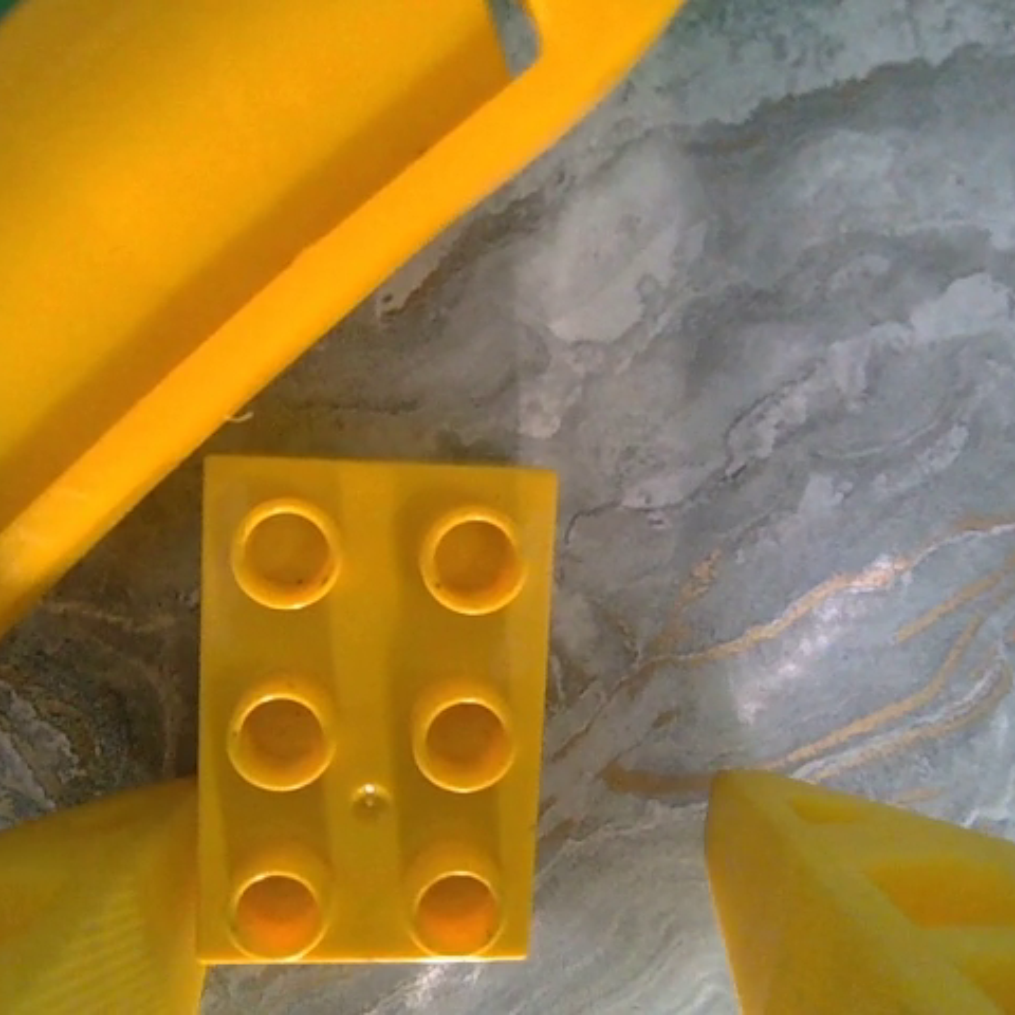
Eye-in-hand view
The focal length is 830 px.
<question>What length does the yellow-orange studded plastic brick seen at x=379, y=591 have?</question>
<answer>The overall length of the yellow-orange studded plastic brick seen at x=379, y=591 works out to 46 mm.</answer>
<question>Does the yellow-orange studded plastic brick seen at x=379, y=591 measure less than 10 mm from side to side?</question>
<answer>No.</answer>
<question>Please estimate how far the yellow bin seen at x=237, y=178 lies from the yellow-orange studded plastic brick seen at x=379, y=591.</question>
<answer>The yellow bin seen at x=237, y=178 and the yellow-orange studded plastic brick seen at x=379, y=591 sit about 37 mm from each other.</answer>
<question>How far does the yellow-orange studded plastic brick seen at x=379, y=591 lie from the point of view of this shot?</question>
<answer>The yellow-orange studded plastic brick seen at x=379, y=591 is at a depth of 74 mm.</answer>
